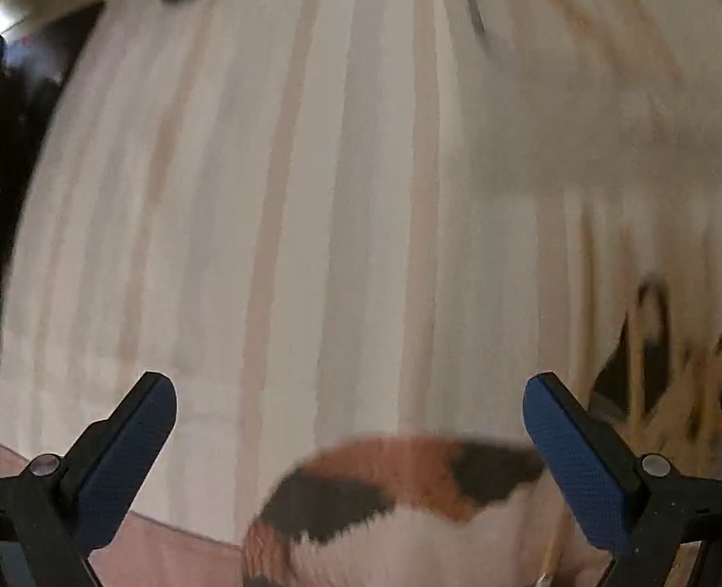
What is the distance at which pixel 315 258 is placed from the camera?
19.9 cm

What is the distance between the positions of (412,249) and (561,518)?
14.7 centimetres

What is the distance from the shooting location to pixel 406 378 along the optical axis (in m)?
0.183

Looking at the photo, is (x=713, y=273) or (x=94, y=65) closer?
(x=713, y=273)

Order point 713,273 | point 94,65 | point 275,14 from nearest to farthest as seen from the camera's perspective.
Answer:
point 713,273, point 275,14, point 94,65

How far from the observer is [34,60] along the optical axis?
28.1cm

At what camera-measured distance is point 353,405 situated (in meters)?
0.184

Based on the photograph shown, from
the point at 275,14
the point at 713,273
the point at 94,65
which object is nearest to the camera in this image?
the point at 713,273

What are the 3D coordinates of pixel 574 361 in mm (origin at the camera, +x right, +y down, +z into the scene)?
(96, 32, 172)

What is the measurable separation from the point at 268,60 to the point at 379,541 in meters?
0.271

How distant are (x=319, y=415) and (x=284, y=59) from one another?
0.661ft

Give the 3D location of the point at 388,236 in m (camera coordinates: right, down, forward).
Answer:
(0.013, -0.026, 0.195)

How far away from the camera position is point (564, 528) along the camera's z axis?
6.24 inches

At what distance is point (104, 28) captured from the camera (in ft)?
0.875

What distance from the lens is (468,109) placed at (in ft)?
0.655

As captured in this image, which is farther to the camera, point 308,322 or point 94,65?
point 94,65

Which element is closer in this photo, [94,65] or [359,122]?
[359,122]

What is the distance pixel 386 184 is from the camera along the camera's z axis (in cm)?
20.0

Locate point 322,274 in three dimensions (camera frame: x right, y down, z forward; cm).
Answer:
(-1.8, -0.9, 19.7)

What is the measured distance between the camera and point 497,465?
170 millimetres

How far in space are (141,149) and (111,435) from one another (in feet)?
0.704

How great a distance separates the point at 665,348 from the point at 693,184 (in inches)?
3.63

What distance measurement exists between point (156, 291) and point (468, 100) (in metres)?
0.196
